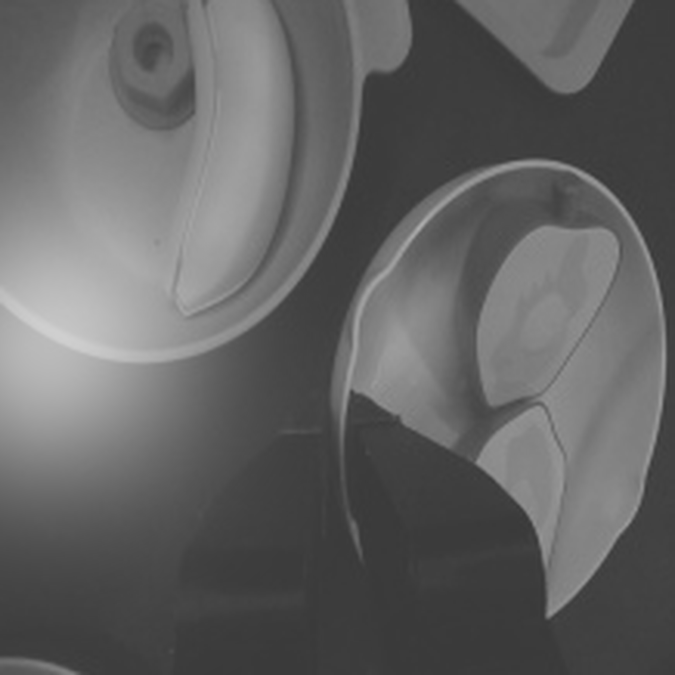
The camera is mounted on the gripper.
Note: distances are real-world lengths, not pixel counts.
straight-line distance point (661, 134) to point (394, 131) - 5.1 inches.
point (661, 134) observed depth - 9.1 inches.
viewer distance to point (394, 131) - 8.1 inches.
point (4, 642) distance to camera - 7.0 inches.
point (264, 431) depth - 7.7 inches.
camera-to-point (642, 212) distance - 9.0 inches.
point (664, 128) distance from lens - 9.1 inches.
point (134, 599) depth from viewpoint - 7.4 inches.
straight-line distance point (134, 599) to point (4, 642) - 1.9 inches.
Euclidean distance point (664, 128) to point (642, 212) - 1.3 inches.
